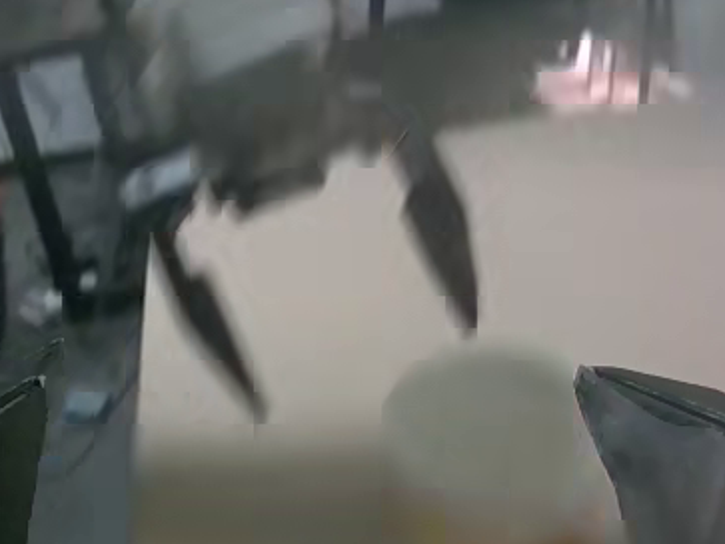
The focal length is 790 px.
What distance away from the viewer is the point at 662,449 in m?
0.089

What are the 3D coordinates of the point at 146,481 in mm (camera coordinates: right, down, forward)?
(-101, 99, 356)

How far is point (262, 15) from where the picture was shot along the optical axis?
23.3 centimetres

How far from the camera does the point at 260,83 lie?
0.236 m

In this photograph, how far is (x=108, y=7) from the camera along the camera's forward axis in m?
0.279

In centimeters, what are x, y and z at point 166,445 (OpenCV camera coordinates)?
(-9.6, 8.5, 37.4)

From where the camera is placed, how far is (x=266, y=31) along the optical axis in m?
0.233

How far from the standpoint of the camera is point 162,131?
0.787 ft

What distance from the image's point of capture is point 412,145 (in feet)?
0.876

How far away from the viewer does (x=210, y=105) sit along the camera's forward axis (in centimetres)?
23.6

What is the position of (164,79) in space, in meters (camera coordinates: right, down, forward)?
(-0.059, -0.058, 0.234)

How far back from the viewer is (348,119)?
0.254 metres

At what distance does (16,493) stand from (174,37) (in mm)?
176
